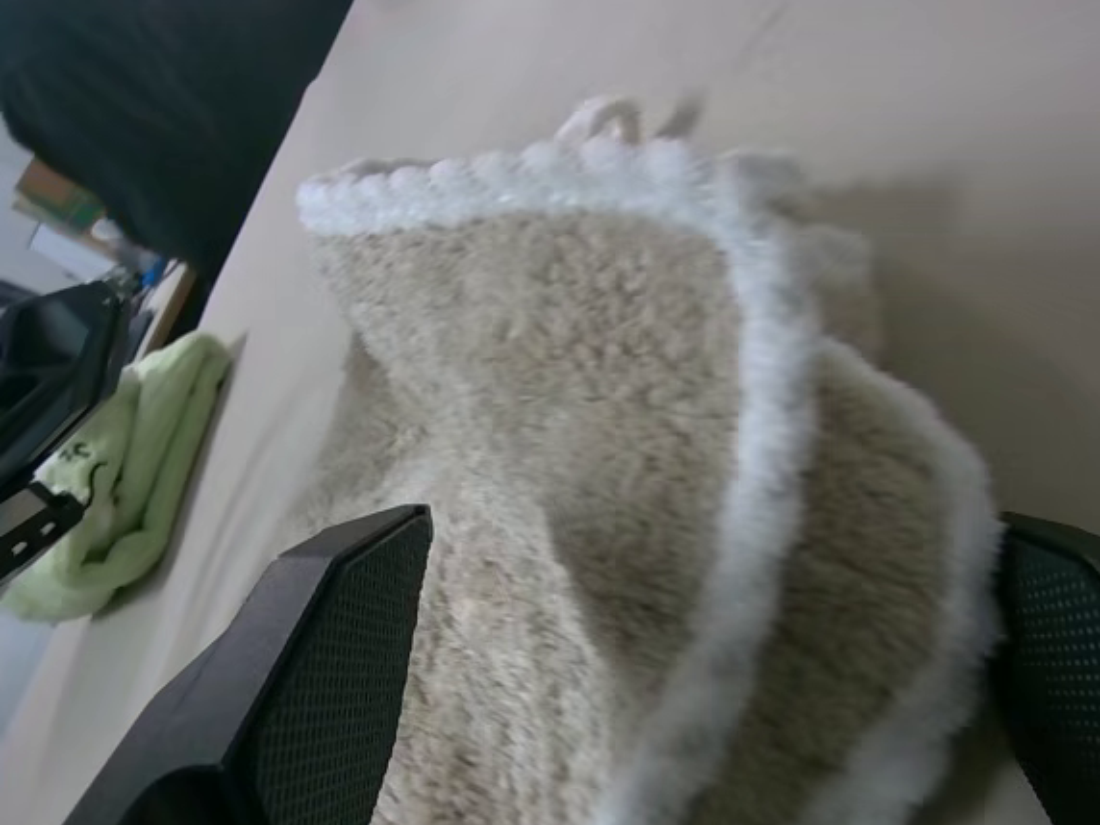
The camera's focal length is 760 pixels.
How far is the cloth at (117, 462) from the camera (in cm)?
38.8
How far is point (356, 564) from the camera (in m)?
0.08
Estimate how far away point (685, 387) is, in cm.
9.6
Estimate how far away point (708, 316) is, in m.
0.10
